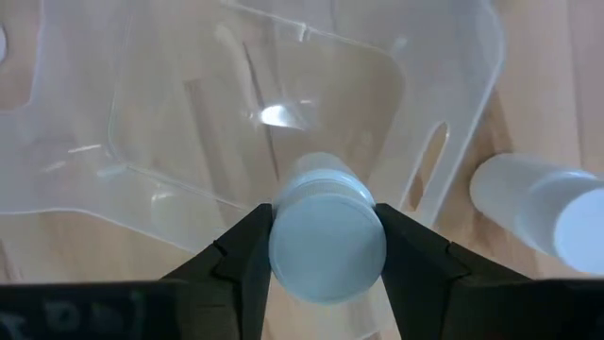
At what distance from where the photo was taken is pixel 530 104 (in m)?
0.183

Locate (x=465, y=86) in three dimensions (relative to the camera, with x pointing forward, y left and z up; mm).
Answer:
(184, -100, 49)

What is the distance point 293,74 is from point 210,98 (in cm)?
5.5

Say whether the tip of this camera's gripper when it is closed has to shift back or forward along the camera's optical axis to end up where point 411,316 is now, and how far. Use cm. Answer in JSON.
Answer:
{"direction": "back", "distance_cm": 3.1}

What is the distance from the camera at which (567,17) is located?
17.0 cm

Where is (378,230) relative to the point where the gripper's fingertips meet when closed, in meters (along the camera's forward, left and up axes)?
(-0.012, -0.014, -0.001)

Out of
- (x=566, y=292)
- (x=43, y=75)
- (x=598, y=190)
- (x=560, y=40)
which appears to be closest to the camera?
(x=566, y=292)

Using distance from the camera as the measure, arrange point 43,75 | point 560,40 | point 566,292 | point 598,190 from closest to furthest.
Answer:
point 566,292 → point 598,190 → point 560,40 → point 43,75

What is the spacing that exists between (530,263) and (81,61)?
322 mm

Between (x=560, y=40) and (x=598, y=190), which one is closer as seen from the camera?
(x=598, y=190)

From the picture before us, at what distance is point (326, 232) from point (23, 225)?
0.257m

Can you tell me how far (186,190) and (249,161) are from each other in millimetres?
50

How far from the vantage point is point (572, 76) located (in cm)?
17.7

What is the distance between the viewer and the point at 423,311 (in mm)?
73

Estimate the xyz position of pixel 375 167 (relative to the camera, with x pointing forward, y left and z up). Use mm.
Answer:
(195, -48, 1)

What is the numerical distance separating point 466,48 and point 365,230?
144 mm

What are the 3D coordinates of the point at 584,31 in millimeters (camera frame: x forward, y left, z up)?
(171, -160, 76)

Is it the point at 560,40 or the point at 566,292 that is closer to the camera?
the point at 566,292

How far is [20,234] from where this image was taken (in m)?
0.233

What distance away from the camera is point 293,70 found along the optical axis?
18.8cm

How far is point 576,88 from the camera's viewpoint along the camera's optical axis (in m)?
0.178

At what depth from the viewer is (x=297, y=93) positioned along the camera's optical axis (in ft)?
0.624

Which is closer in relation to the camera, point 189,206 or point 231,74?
point 231,74

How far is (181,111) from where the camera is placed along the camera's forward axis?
20.0 centimetres

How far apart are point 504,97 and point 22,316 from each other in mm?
222

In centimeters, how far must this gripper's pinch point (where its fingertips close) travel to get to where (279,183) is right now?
9.5

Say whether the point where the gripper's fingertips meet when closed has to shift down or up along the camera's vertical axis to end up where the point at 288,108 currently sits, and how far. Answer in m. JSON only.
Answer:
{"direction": "up", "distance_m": 0.056}
